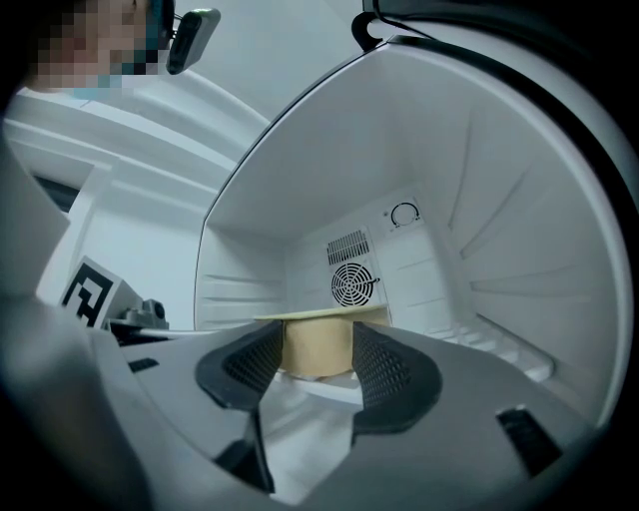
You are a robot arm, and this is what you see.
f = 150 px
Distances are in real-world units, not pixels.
distance from the point at (345, 266) to the point at (305, 169) is roughly 0.184m
distance from the point at (333, 339) to the point at (328, 207) is roughly 0.223m
distance from the point at (360, 146) to the point at (304, 250) is roughly 0.256m
Behind the point at (305, 169), at a greater camera distance, sits the point at (345, 289), by 0.085m.
Relative to the camera, the point at (304, 250) sits at a depth of 0.363m.
The distance from the camera to the point at (360, 146) comes out to 0.162m.
The depth of the point at (328, 207) is 0.270m.
Taking the point at (333, 339) as the reference, the point at (345, 266) is farther away by 0.183m.
